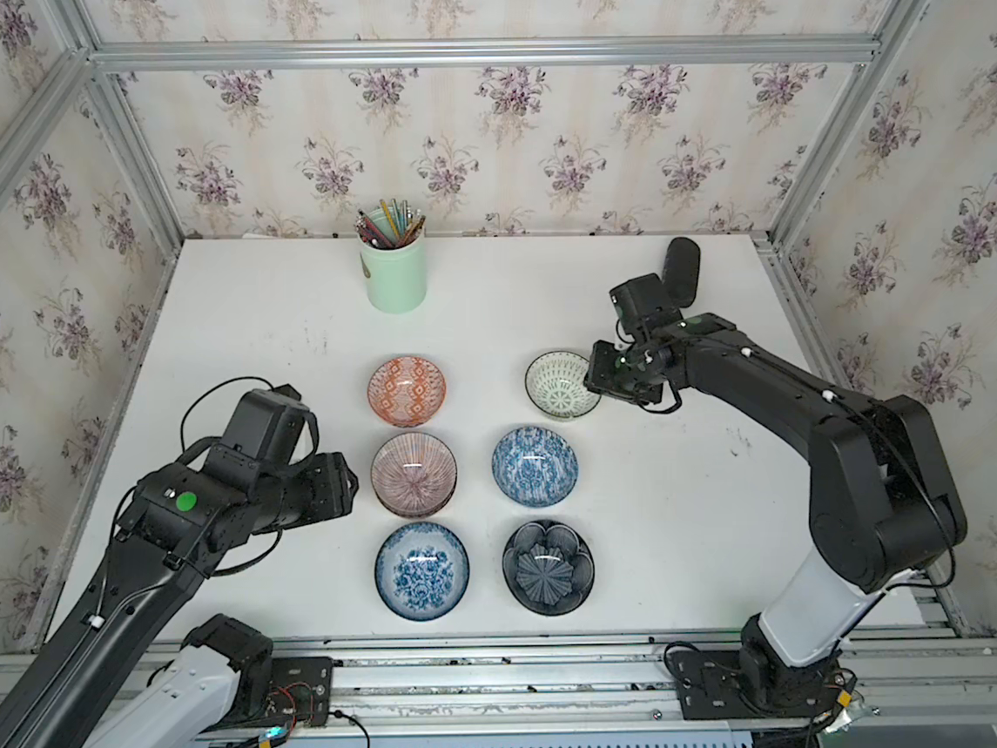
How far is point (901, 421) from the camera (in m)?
0.487
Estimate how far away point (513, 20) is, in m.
0.970
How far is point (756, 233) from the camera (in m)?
1.268
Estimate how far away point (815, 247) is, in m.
1.183
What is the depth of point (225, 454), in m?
0.552
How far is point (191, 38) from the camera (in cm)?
97.8
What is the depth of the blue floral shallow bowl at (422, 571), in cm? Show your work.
Edge pixels: (373, 571), (472, 571)
Real span ≈ 12.6 cm
Span in pixels = 472 − 373 = 99 px
Focal length ≈ 640 px
Depth = focal length × real span ÷ span in pixels = 640 × 12.6 ÷ 99 = 81.5 cm
